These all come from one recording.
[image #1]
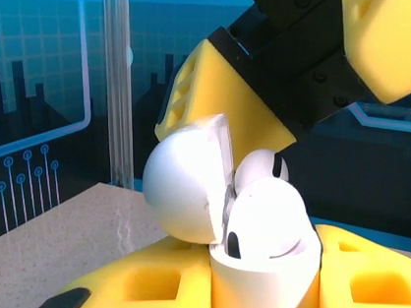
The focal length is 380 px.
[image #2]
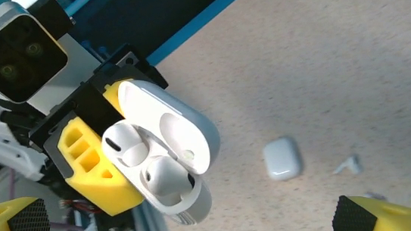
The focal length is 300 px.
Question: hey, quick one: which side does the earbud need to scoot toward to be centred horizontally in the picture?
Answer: right

